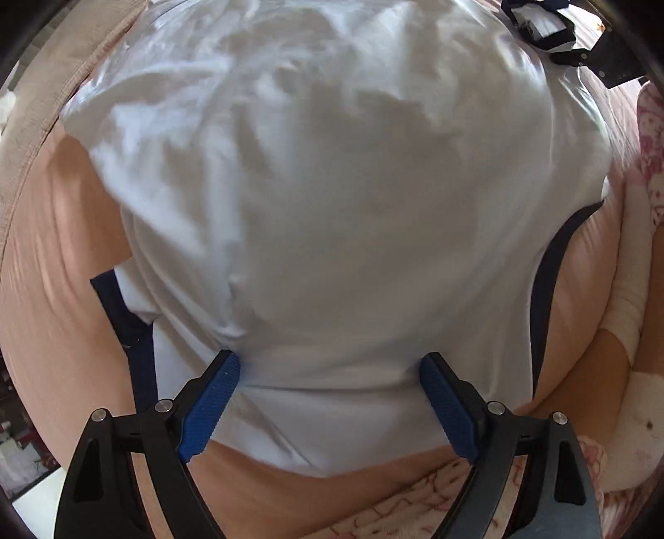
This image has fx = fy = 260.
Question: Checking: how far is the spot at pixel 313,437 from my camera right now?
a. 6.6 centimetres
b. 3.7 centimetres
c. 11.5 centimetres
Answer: c

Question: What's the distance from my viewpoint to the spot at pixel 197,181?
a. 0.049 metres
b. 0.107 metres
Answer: b

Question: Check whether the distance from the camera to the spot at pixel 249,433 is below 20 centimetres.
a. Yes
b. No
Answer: a

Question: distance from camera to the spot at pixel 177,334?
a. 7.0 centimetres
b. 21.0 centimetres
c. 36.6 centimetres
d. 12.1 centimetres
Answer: d

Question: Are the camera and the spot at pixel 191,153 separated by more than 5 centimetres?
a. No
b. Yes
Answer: b

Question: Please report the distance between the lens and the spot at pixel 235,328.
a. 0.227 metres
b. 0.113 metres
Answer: b

